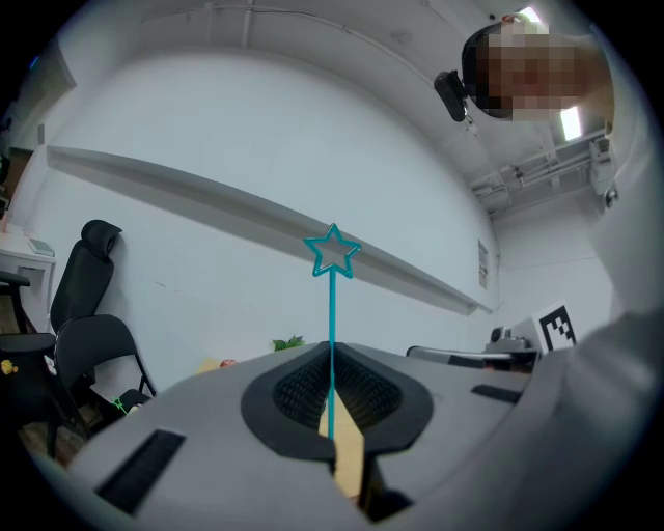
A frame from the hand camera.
Of pixel (x=447, y=219) and pixel (x=412, y=252), which lies nearer to the camera? -> Of pixel (x=447, y=219) and pixel (x=412, y=252), the shallower in depth is pixel (x=412, y=252).
Please identify which of pixel (x=273, y=337) and pixel (x=385, y=157) is nearest the camera. -> Between pixel (x=385, y=157) and pixel (x=273, y=337), the nearer to the camera turns out to be pixel (x=273, y=337).
Estimate, in the real 3D scene, the distance from pixel (x=432, y=257) to pixel (x=405, y=131). I need it in m. No need to be exact. -> The segment joining pixel (x=432, y=257) and pixel (x=405, y=131) has a length of 1.28 m.
Where along the depth axis is pixel (x=432, y=257), counting from the camera (m)? No need to be exact. -> The z-distance from the camera to pixel (x=432, y=257) is 1.00 m.
Estimate how far from the lens pixel (x=405, y=131) is. I need it in m. No need to be exact. -> The camera is separated from pixel (x=405, y=131) by 1.17 m.
